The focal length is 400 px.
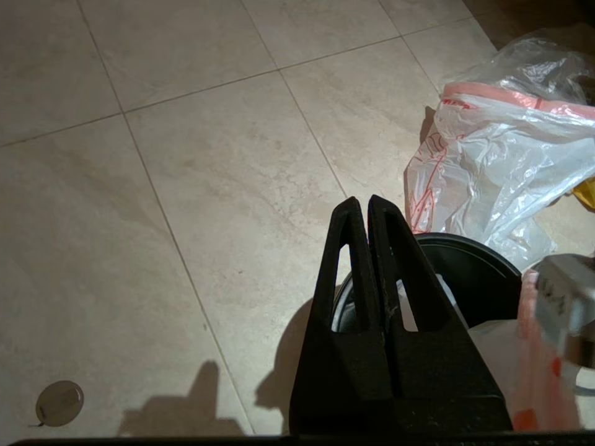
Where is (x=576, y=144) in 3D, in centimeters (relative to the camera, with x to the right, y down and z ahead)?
(42.2, -12.0, 58.2)

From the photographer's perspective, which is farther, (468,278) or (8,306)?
(8,306)

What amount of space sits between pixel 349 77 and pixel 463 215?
0.410 meters

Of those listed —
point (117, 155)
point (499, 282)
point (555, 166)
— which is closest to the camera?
point (499, 282)

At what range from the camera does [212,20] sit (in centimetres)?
88.3

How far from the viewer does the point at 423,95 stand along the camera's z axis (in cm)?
85.6

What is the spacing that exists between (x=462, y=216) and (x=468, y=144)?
11.7 cm

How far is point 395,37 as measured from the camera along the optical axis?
910mm

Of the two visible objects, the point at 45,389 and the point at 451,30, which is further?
the point at 451,30

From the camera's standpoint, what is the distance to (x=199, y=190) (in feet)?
2.405

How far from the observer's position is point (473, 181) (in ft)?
2.042

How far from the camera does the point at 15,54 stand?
80.0 centimetres

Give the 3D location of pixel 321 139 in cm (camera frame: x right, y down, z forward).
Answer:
(4.9, -16.4, 79.8)

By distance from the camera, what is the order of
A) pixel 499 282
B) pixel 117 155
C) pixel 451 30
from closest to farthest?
pixel 499 282
pixel 117 155
pixel 451 30

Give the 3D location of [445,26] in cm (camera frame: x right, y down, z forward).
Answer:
(34.9, -46.4, 93.5)

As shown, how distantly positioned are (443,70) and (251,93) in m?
0.429

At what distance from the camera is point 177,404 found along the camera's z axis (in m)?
0.613

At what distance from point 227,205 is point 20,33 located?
532 mm

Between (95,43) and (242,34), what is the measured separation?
0.944ft

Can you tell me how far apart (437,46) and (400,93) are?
0.566 ft

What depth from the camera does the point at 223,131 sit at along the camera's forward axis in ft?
2.574

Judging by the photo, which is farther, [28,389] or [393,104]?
[393,104]

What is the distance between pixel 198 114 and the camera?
0.794 meters
